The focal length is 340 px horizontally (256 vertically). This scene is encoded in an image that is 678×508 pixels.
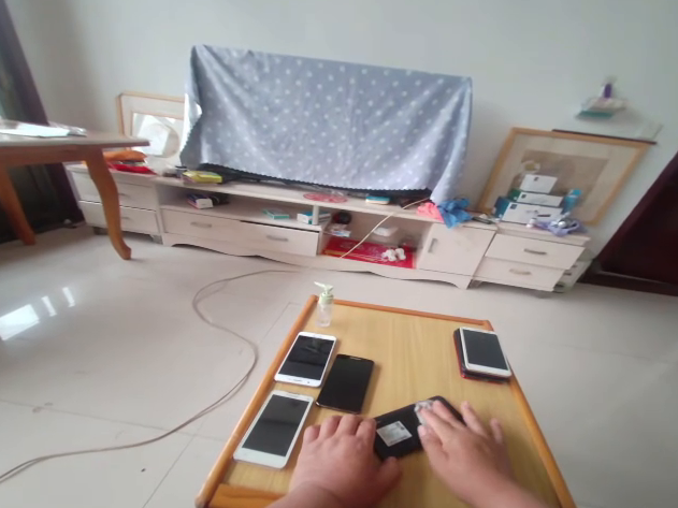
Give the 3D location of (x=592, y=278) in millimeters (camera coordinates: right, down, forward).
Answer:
(1741, 228, 2274)

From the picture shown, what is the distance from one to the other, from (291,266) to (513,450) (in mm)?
1648

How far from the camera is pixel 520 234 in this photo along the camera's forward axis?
176.8cm

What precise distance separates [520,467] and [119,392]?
1.125 meters

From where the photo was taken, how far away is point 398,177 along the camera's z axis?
6.069 feet

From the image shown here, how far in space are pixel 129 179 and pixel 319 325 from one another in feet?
6.216

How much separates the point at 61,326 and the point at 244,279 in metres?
0.813

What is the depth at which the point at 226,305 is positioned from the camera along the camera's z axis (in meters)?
1.595

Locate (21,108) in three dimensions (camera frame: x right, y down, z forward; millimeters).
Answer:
(-1752, -1053, 2109)

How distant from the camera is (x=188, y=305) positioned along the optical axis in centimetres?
160.1

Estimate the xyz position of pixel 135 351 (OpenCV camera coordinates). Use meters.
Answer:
(-0.748, 0.480, 1.251)

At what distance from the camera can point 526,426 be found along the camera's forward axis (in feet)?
1.561

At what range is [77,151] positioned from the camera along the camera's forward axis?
146.3 cm

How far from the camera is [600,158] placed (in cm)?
195.4

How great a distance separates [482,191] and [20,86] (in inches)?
104.32

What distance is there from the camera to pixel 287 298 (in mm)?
1656

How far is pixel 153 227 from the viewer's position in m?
2.176

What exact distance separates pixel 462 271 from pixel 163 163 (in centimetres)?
191.8
